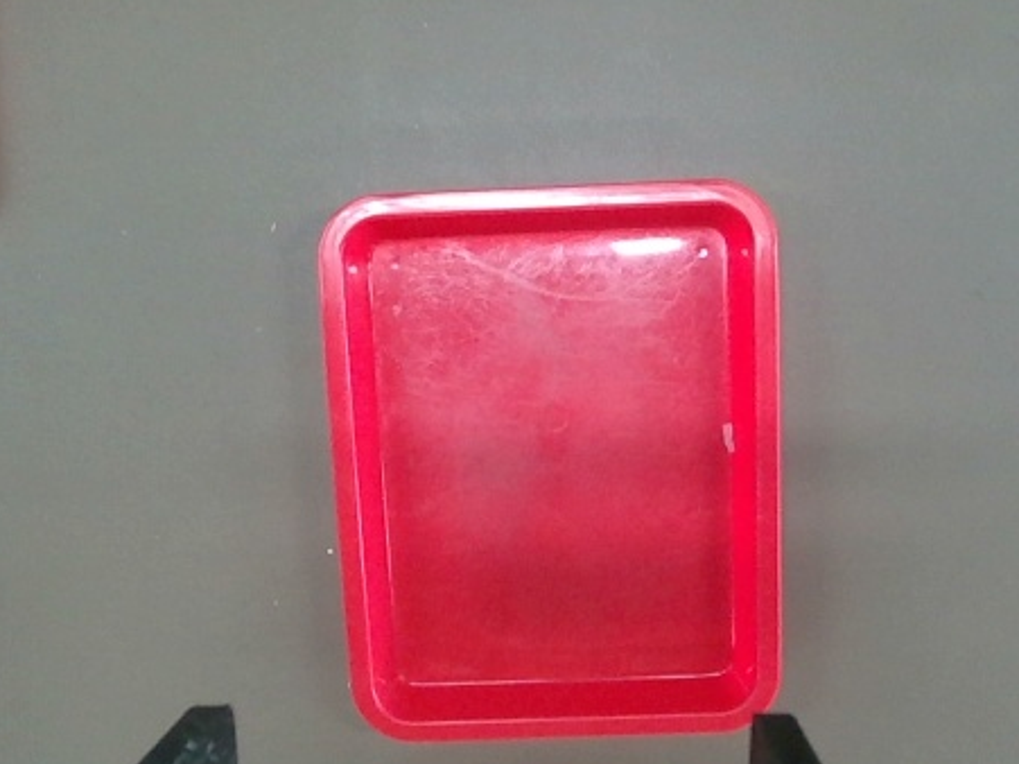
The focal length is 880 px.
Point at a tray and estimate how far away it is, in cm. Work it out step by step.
Position in the image: (556, 358)
Endpoints: (546, 191), (566, 733)
Apparent size = √((566 - 546)² + (733 - 191)²) = 542 px
Actual size ≈ 33.0 cm
Depth = focal length × actual size / apparent size = 880 × 33.0 / 542 = 53.6 cm
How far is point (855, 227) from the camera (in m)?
0.525
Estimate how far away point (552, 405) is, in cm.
54.3
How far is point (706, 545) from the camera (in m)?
0.552
